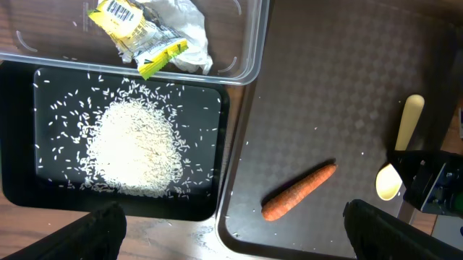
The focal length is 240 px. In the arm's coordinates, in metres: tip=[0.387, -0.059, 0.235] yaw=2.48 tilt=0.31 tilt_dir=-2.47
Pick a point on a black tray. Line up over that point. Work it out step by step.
Black tray: pixel (30, 191)
Where the gripper would land: (219, 127)
Gap right in the picture ≈ -0.260 m
Gap up in the picture ≈ -0.086 m
Picture right, in the arm's axes = (cos(yaw), sin(yaw)) = (cos(2.48), sin(2.48)) = (-0.789, 0.614)
Picture up, in the arm's axes = (-sin(yaw), cos(yaw)) = (-0.614, -0.789)
Move = gap right * picture right + gap up * picture up = -0.260 * (-0.789, 0.614) + (-0.086) * (-0.614, -0.789) = (0.258, -0.092) m
New position = tip + move = (0.387, -0.059) + (0.258, -0.092) = (0.645, -0.151) m
Length of the move = sqrt(0.258^2 + (-0.092)^2) = 0.274 m
Lined up already (within 0.02 m)? 0.274 >= 0.02, so no
